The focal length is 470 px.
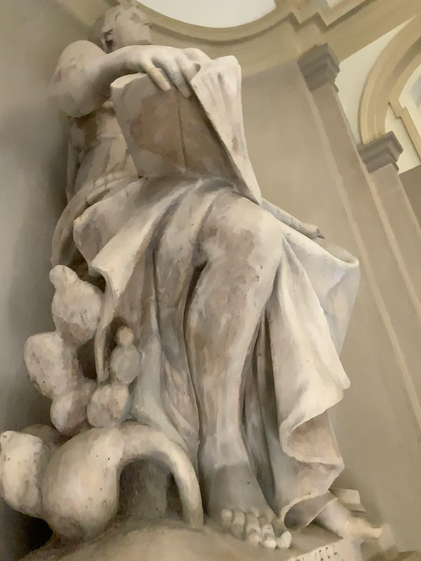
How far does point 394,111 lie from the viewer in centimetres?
401

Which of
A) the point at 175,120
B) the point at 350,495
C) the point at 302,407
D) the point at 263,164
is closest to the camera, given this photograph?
the point at 302,407

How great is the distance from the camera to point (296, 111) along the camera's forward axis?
398 cm

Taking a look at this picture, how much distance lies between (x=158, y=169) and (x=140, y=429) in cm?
91

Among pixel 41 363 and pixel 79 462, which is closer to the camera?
pixel 79 462

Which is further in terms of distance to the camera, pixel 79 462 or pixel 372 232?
pixel 372 232

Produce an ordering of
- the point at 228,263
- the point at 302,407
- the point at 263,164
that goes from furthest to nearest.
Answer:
the point at 263,164, the point at 228,263, the point at 302,407

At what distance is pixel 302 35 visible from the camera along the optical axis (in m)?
4.30

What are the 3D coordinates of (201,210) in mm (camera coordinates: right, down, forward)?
(-30, -217, 1482)

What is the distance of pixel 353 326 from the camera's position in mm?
3107

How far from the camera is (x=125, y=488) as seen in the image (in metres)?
1.52

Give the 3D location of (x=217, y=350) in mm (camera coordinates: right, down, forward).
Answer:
(18, 228, 1489)

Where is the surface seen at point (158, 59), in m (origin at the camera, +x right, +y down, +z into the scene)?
(-0.17, -0.70, 1.50)

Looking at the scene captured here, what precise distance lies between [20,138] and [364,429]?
259 cm

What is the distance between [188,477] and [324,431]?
1.49 ft

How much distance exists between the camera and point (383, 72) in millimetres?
4062

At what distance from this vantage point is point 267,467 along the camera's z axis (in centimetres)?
162

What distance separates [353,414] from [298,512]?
147cm

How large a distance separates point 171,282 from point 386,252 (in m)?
2.37

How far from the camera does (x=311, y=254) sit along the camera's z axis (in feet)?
5.47

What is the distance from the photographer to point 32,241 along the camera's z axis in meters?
2.30

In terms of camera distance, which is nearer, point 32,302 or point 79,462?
point 79,462

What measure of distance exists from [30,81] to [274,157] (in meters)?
1.92
